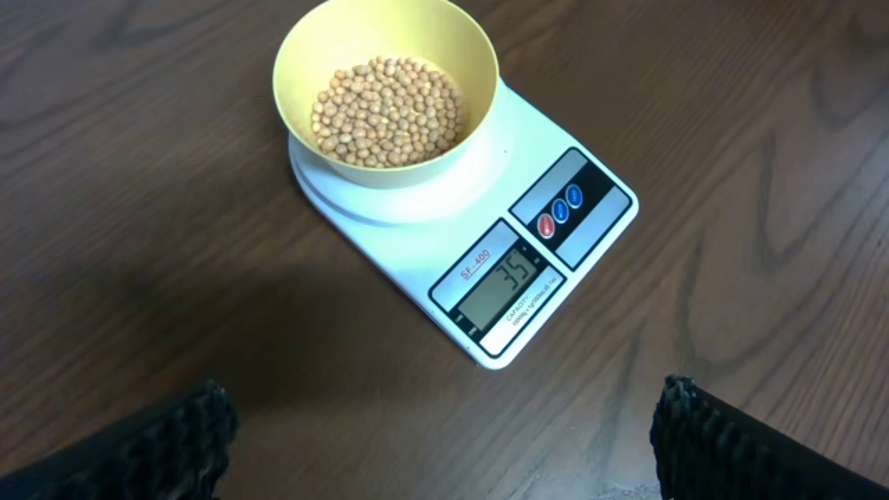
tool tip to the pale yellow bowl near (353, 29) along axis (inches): 9.1
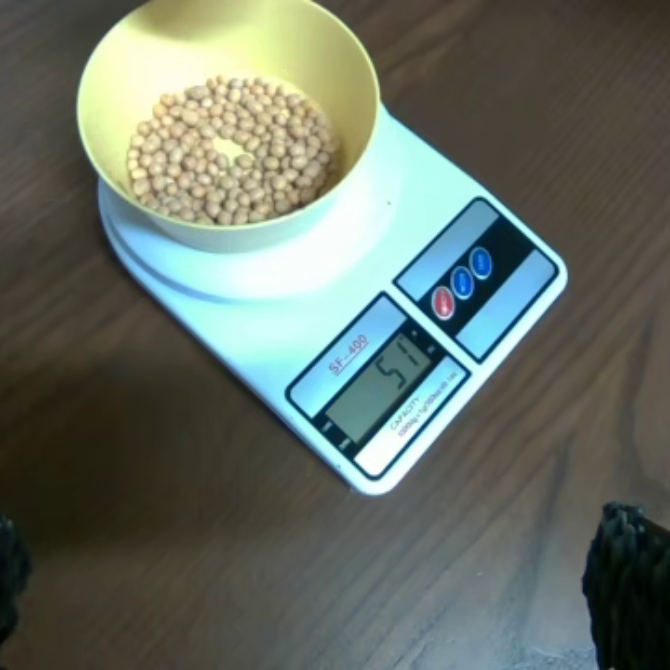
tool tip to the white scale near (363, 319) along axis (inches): 7.0
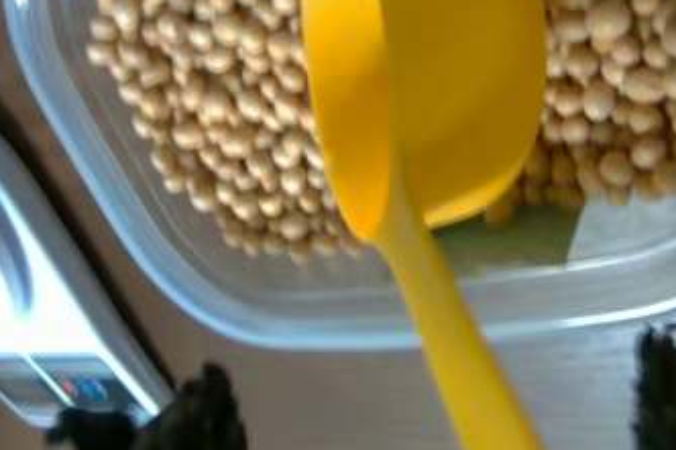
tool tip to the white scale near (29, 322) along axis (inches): 7.7
